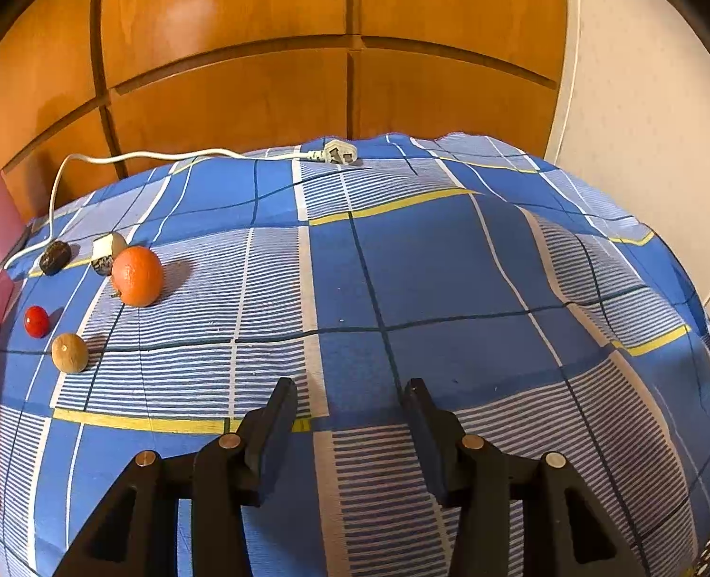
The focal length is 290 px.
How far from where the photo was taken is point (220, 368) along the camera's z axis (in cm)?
12.9

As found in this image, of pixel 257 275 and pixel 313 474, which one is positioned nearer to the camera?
pixel 313 474

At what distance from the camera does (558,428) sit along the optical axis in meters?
0.105

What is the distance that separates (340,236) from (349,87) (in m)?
0.289

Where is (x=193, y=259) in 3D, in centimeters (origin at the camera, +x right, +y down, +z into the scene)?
(-11.9, -2.3, 19.2)

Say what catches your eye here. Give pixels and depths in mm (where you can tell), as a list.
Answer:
- red cherry tomato (37,321)
- dark fruit (55,256)
- blue checked tablecloth (428,271): 184 mm
- tan round fruit (69,352)

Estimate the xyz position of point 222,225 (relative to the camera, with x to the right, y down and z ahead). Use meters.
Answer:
(-0.110, -0.053, 0.222)

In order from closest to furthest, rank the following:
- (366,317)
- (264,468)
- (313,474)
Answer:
(264,468)
(313,474)
(366,317)

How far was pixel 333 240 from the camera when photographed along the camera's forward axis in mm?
205

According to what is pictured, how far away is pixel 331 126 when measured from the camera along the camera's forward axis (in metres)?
0.387

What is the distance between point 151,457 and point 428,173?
33.7 centimetres

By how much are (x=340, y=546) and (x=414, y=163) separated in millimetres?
357

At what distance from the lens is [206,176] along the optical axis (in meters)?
0.279

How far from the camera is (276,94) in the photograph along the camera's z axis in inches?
13.28

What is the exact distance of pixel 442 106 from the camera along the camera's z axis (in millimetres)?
384

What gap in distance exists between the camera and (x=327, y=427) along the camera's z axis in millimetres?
110

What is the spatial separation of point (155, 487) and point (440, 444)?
0.258 ft

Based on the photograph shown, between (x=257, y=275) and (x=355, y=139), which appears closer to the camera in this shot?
(x=257, y=275)
